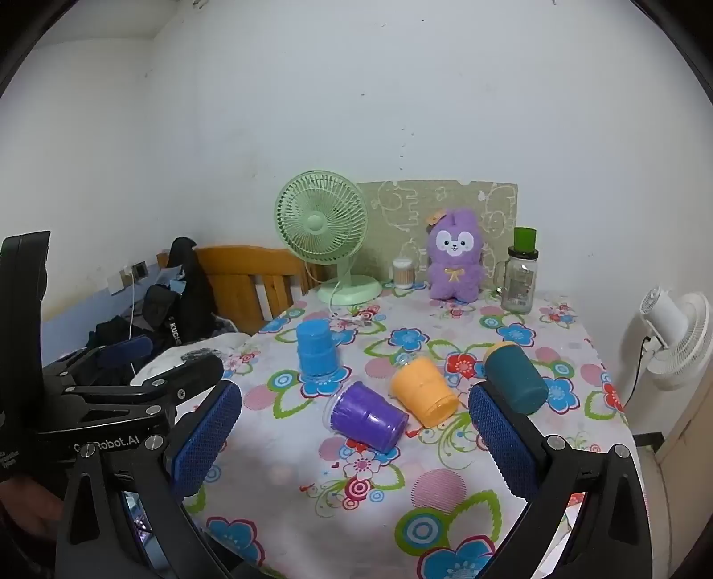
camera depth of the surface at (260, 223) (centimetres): 87.4
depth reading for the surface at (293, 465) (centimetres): 27.9
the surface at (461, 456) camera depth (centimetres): 26.5
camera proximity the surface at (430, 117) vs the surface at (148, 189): surface at (430, 117)
